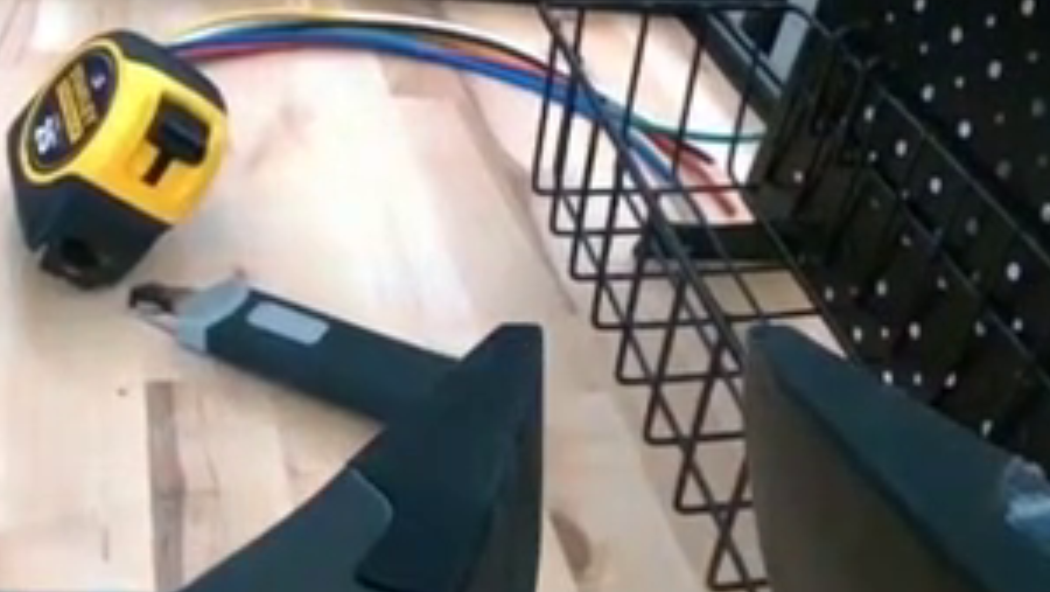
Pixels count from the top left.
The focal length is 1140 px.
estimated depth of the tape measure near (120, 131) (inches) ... 16.1
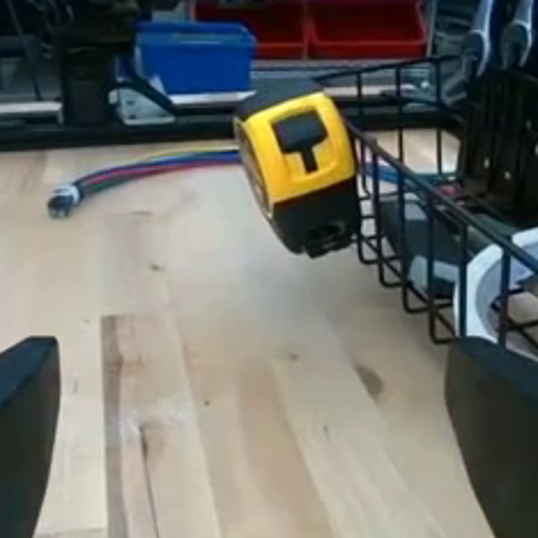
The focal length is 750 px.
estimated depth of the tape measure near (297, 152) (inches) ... 15.1
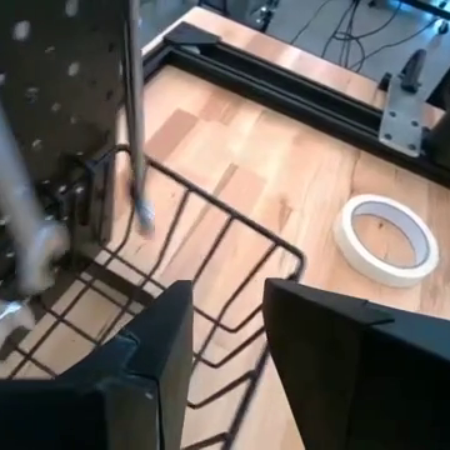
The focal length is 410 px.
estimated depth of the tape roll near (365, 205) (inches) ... 16.7
